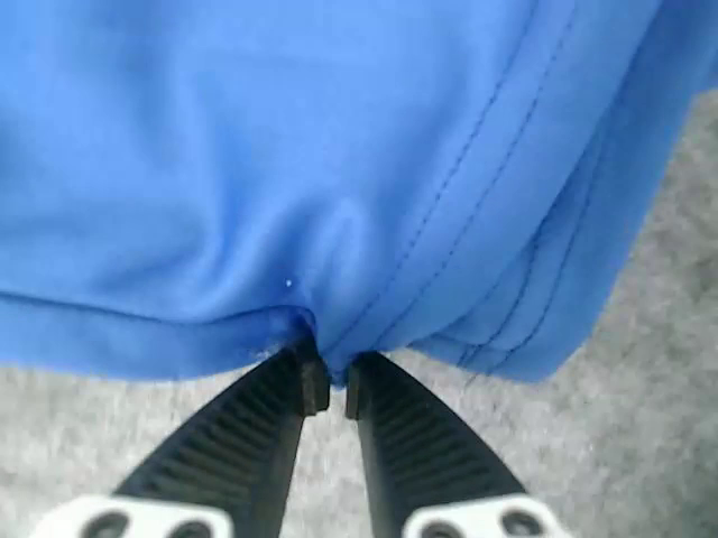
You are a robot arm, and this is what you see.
nearer the camera, the surface at <19, 455> or the surface at <155, 473> ... the surface at <155, 473>
the surface at <636, 302> camera range ... 12.6 cm
depth to the surface at <303, 298> ... 11.8 cm
real distance the surface at <26, 308> to the surface at <695, 265> ... 16.0 cm
the surface at <19, 455> to the surface at <155, 473> dist ... 9.0 cm
estimated depth of the surface at <26, 308> ... 12.0 cm
measured distance the surface at <303, 298> to the surface at <373, 299> ... 1.7 cm
the surface at <373, 299> camera depth ... 11.3 cm
